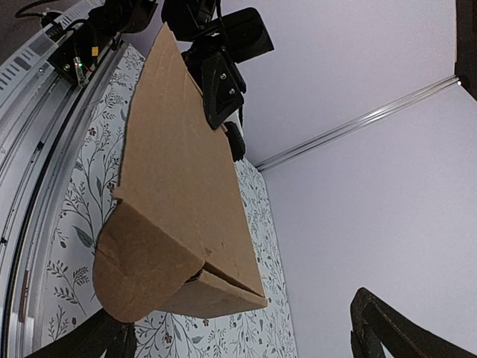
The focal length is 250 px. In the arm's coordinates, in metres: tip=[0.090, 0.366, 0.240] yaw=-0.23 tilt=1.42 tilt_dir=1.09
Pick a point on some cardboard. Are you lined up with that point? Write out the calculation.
Cardboard: pixel (174, 253)
Spot straight below the gripper: (48, 325)
Gap right in the image ~ -0.038 m (measured in the arm's xy plane; from this camera angle, the point appears right of the landing spot)
Gap up in the image ~ 0.009 m
Image right, in the arm's axes = (cos(yaw), sin(yaw)) = (cos(-0.23), sin(-0.23)) = (0.974, -0.228)
Image up, in the arm's axes = (-sin(yaw), cos(yaw)) = (0.228, 0.974)
Move = gap right * image right + gap up * image up = -0.038 * (0.974, -0.228) + 0.009 * (0.228, 0.974) = (-0.035, 0.017) m
Goal = tip + move = (0.090, 0.366) + (-0.035, 0.017) = (0.055, 0.383) m
Distance to move = sqrt((-0.035)**2 + 0.017**2) = 0.039 m
Lined up (within 0.02 m)? 0.039 >= 0.02, so no
